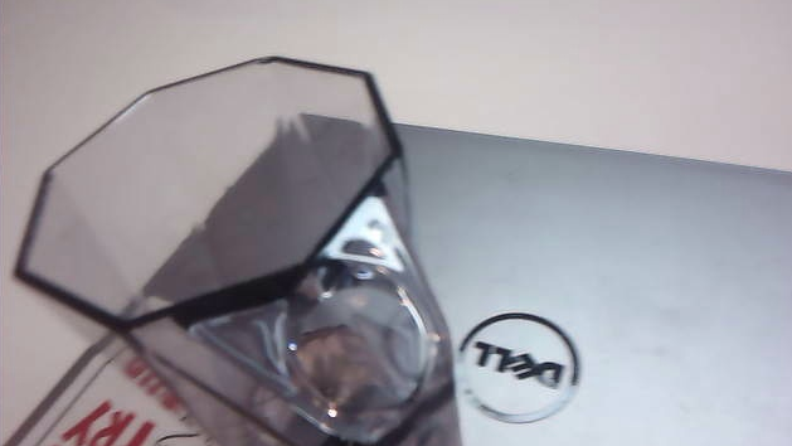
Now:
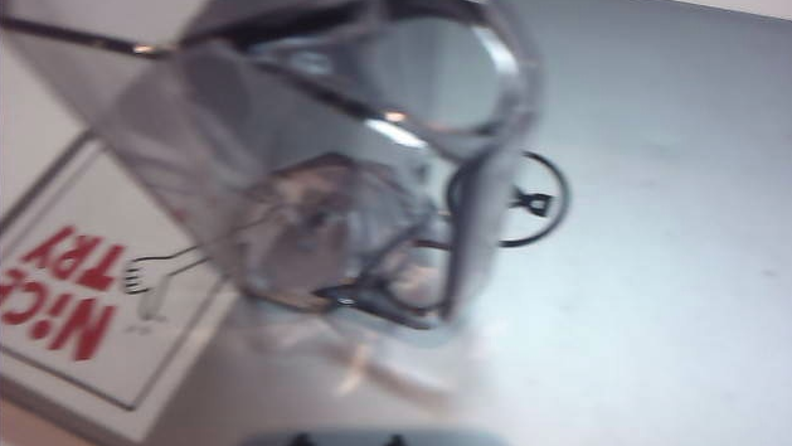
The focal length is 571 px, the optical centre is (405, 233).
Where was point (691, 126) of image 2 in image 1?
[699, 288]
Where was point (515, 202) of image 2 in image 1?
[525, 372]
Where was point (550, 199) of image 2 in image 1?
[561, 368]
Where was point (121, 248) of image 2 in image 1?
[152, 425]
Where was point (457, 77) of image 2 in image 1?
[468, 241]
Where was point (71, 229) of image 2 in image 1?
[108, 405]
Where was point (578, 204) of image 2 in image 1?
[588, 375]
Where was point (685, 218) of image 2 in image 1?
[698, 390]
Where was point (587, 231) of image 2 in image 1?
[598, 404]
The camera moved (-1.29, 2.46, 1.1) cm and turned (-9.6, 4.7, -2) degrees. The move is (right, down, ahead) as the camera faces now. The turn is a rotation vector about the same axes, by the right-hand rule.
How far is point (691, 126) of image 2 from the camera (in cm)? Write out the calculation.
In image 1: (699, 288)
Lens distortion: small
Corrected for the turn = (699, 288) rotated by (9.6, -4.7, 2) degrees = (641, 201)
Disparity in y = 201 - 126 = 75 px
Pixels from centre = 201 - 233 = -32 px
Depth = (focal length × move down - pixels from centre × move ahead) / disparity = (571 × 2.46 - (-32) × 1.1) / 75 = (1404.66 - (-35.2)) / 75 = 1439.86 / 75 = 19.2 cm
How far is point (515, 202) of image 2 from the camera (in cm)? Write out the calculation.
In image 1: (525, 372)
Lens distortion: small
Corrected for the turn = (525, 372) rotated by (9.6, -4.7, 2) degrees = (471, 276)
Disparity in y = 276 - 202 = 74 px
Pixels from centre = 276 - 233 = 43 px
Depth = (focal length × move down - pixels from centre × move ahead) / disparity = (571 × 2.46 - 43 × 1.1) / 74 = (1404.66 - 47.3) / 74 = 1357.36 / 74 = 18.3 cm
